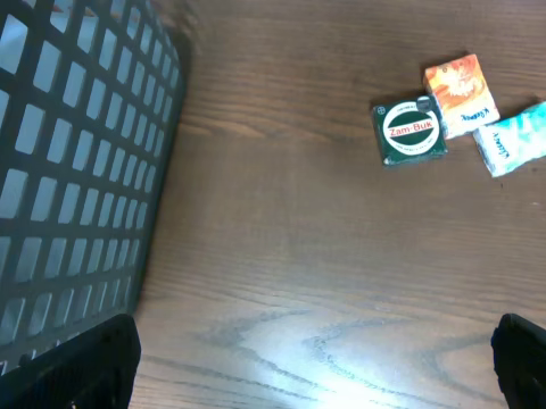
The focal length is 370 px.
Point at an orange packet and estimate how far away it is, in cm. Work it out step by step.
Pixel: (454, 78)
Edge pixels: (448, 63), (474, 130)
Apparent span = √((474 − 448)² + (130 − 63)²) = 72 px
Real span ≈ 7.4 cm
Depth = focal length × real span ÷ apparent span = 370 × 7.4 ÷ 72 = 38.0 cm
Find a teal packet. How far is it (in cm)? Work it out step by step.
Pixel: (526, 136)
Edge pixels: (512, 118), (529, 160)
Apparent span = √((529 − 512)² + (160 − 118)²) = 45 px
Real span ≈ 4.4 cm
Depth = focal length × real span ÷ apparent span = 370 × 4.4 ÷ 45 = 36.2 cm
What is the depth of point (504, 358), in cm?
8.7
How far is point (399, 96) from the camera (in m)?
0.402
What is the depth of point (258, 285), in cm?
38.7
